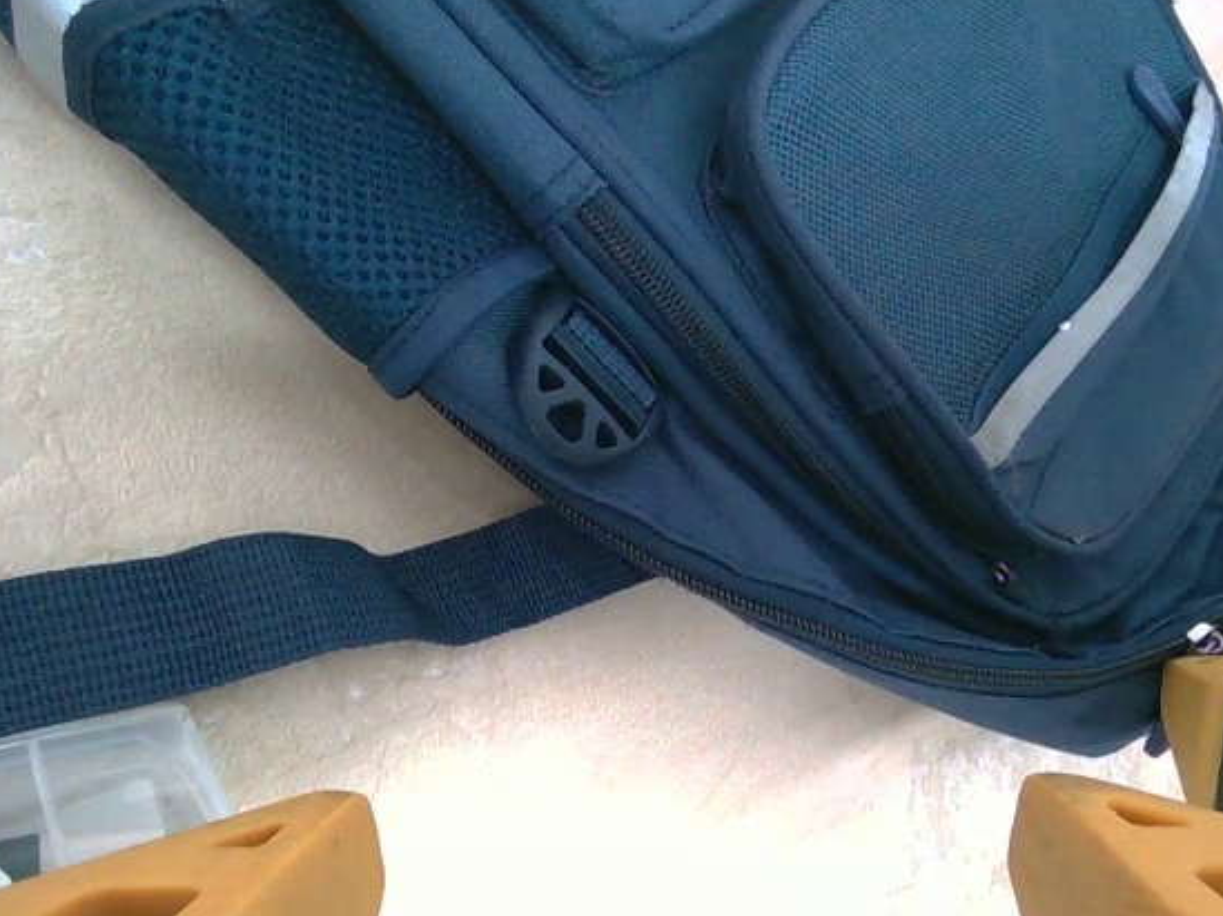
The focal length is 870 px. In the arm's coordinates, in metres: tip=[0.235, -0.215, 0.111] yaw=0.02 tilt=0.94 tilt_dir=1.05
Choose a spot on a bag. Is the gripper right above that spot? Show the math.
Bag: at (845, 290)
Where the gripper would land: (400, 799)
Error right in the image: about 0.064 m
Error up in the image: about 0.104 m
Image right, in the arm's axes = (cos(yaw), sin(yaw)) = (cos(0.02), sin(0.02)) = (1.000, 0.020)
Image up, in the arm's axes = (-sin(yaw), cos(yaw)) = (-0.020, 1.000)
Move = error right * image right + error up * image up = 0.064 * (1.000, 0.020) + 0.104 * (-0.020, 1.000) = (0.062, 0.105) m
Target = tip + move = (0.235, -0.215) + (0.062, 0.105) = (0.297, -0.110) m
Length of the move = sqrt(0.062^2 + 0.105^2) = 0.122 m
Lined up (within 0.02 m)? 0.122 >= 0.02, so no
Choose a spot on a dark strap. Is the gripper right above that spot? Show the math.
Dark strap: at (76, 642)
Where the gripper would land: (400, 799)
Error right in the image: about -0.058 m
Error up in the image: about 0.024 m
Image right, in the arm's axes = (cos(yaw), sin(yaw)) = (cos(0.02), sin(0.02)) = (1.000, 0.020)
Image up, in the arm's axes = (-sin(yaw), cos(yaw)) = (-0.020, 1.000)
Move = error right * image right + error up * image up = -0.058 * (1.000, 0.020) + 0.024 * (-0.020, 1.000) = (-0.058, 0.023) m
Target = tip + move = (0.235, -0.215) + (-0.058, 0.023) = (0.177, -0.192) m
Length of the move = sqrt((-0.058)^2 + 0.023^2) = 0.062 m
Lined up (within 0.02 m)? 0.062 >= 0.02, so no
